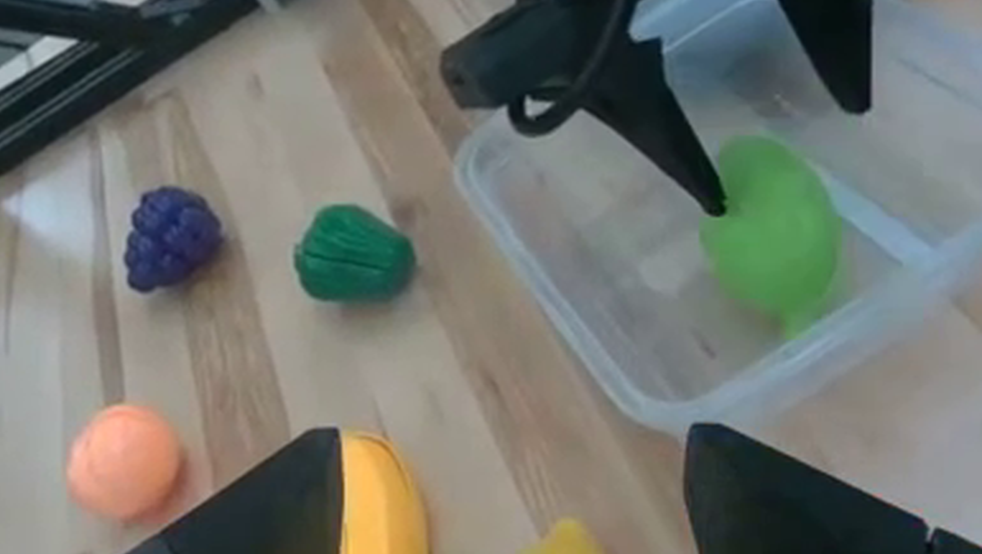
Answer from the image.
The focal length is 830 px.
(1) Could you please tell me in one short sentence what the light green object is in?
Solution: The light green object is in a clear plastic container.
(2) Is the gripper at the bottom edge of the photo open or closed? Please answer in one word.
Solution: Open
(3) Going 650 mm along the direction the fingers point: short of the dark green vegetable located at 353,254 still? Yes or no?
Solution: no
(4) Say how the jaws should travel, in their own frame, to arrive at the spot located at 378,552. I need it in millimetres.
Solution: left 33 mm; down 137 mm; forward 164 mm
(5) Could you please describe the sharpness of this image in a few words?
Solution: Somewhat blurry and soft.
